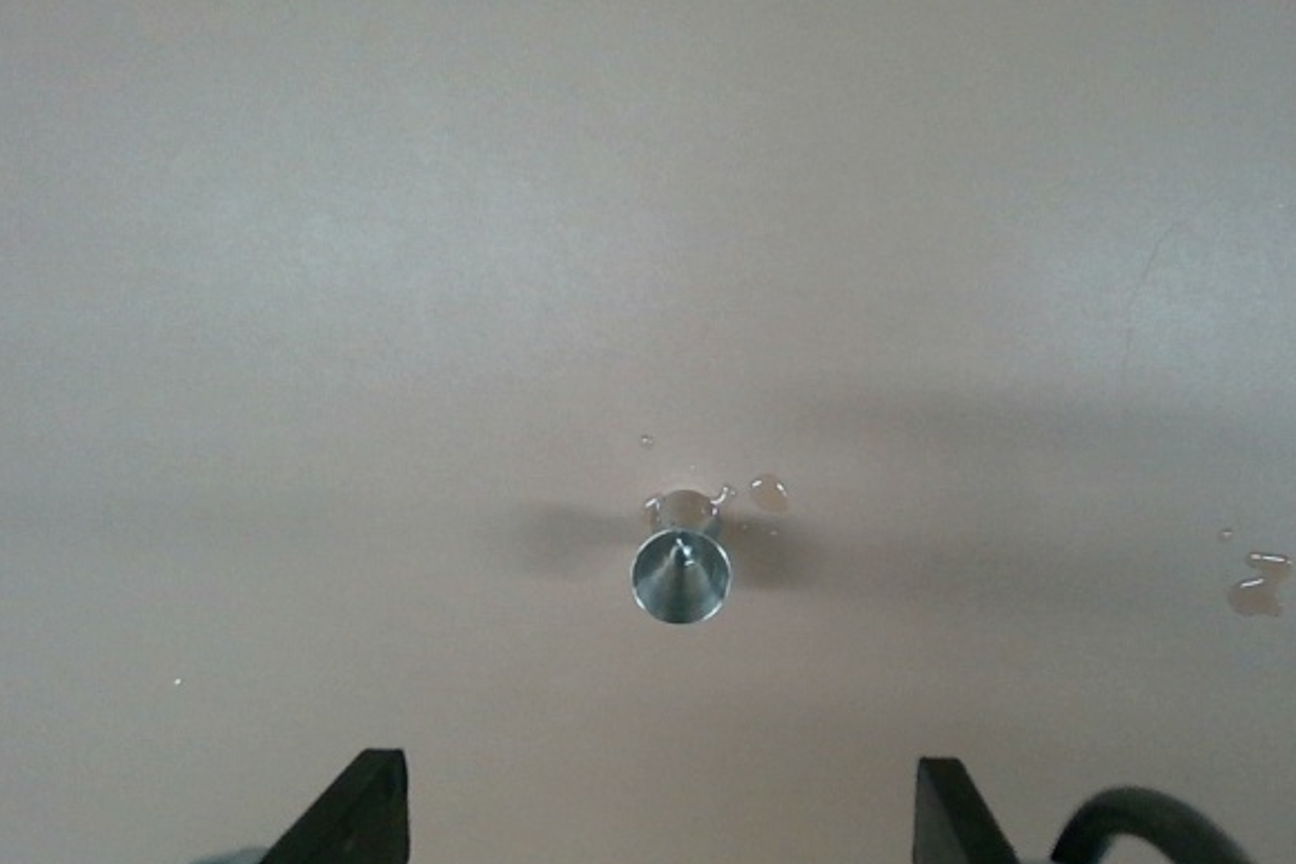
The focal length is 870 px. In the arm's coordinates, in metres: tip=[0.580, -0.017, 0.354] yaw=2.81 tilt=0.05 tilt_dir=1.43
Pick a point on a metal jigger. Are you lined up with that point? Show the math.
Metal jigger: at (680, 580)
Going straight down, the gripper lands at: (693, 493)
Gap right in the picture ~ -0.005 m
Gap up in the picture ~ -0.025 m
Picture right, in the arm's axes = (cos(yaw), sin(yaw)) = (cos(2.81), sin(2.81)) = (-0.946, 0.326)
Picture up, in the arm's axes = (-sin(yaw), cos(yaw)) = (-0.326, -0.946)
Move = gap right * picture right + gap up * picture up = -0.005 * (-0.946, 0.326) + (-0.025) * (-0.326, -0.946) = (0.013, 0.022) m
Goal = tip + move = (0.580, -0.017) + (0.013, 0.022) = (0.593, 0.005) m
Length of the move = sqrt(0.013**2 + 0.022**2) = 0.026 m
Lined up (within 0.02 m)? 0.026 >= 0.02, so no
